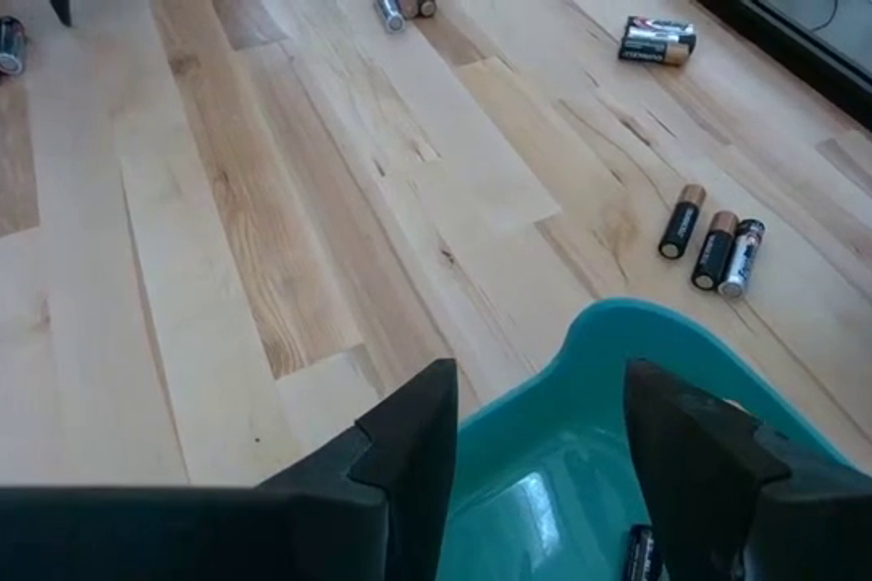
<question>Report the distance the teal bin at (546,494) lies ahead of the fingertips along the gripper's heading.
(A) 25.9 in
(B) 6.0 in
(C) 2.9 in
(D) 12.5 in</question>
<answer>(C) 2.9 in</answer>
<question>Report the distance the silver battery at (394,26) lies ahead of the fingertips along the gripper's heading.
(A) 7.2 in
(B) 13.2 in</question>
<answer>(B) 13.2 in</answer>
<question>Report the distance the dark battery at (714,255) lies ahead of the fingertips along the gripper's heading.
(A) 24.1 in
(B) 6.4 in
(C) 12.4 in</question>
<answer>(B) 6.4 in</answer>
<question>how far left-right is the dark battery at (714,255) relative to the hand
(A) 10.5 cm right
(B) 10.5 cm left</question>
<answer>(A) 10.5 cm right</answer>
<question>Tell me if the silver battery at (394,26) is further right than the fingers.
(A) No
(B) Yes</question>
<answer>(A) No</answer>
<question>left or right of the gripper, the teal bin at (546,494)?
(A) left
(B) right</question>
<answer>(B) right</answer>
